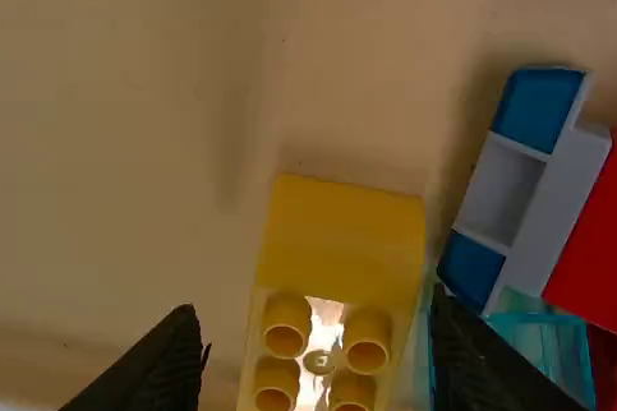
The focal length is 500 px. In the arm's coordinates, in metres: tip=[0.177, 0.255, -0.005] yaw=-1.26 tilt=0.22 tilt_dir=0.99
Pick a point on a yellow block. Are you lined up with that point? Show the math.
Yellow block: at (344, 239)
Going straight down, the gripper lands at: (318, 316)
Error right in the image ≈ 0.005 m
Error up in the image ≈ 0.014 m
Image right, in the arm's axes = (cos(yaw), sin(yaw)) = (cos(-1.26), sin(-1.26)) = (0.306, -0.952)
Image up, in the arm's axes = (-sin(yaw), cos(yaw)) = (0.952, 0.306)
Move = error right * image right + error up * image up = 0.005 * (0.306, -0.952) + 0.014 * (0.952, 0.306) = (0.015, 0.000) m
New position = tip + move = (0.177, 0.255) + (0.015, 0.000) = (0.192, 0.255) m
Length of the move = sqrt(0.015^2 + 0.000^2) = 0.015 m
Lined up (within 0.02 m)? 0.015 < 0.02, so yes
